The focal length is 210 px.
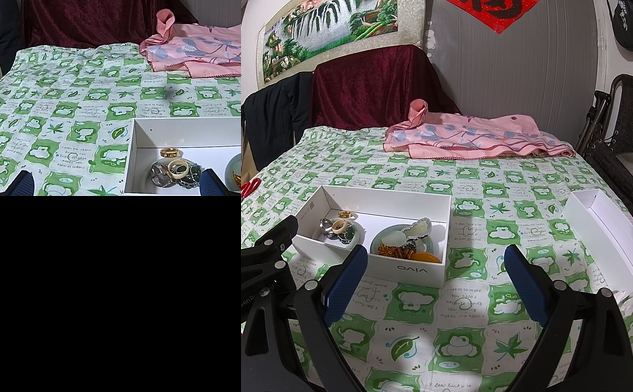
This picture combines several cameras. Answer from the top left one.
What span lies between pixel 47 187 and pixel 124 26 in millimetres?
471

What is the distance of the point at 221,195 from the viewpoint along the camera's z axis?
76 millimetres

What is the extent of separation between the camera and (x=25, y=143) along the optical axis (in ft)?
0.88

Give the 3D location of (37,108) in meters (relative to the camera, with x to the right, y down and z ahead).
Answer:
(-0.146, 0.017, 0.345)

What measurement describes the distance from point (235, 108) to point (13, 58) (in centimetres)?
74.8

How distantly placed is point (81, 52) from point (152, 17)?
0.22 meters

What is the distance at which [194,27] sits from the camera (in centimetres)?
64.3

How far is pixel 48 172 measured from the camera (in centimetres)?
21.8

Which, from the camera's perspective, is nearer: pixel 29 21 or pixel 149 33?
pixel 149 33

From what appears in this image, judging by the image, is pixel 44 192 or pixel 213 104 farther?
pixel 213 104

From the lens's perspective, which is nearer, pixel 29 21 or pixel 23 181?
pixel 23 181

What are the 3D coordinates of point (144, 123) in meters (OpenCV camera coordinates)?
(0.026, 0.027, 0.219)

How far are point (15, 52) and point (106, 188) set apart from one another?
2.275ft

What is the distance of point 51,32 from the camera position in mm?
597

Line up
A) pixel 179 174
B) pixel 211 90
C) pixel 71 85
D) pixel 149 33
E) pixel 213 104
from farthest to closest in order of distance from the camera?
pixel 149 33 > pixel 71 85 > pixel 211 90 > pixel 213 104 > pixel 179 174

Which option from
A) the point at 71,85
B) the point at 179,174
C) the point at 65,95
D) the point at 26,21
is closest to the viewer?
the point at 179,174

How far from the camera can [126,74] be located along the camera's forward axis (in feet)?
1.37

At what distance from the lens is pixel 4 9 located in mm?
669

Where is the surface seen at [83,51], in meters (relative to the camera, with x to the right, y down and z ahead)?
(-0.102, -0.132, 0.568)

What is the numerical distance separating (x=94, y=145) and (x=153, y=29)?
15.50 inches

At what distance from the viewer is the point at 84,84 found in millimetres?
402

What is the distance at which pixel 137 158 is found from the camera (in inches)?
8.84

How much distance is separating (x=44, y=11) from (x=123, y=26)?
25.2 centimetres
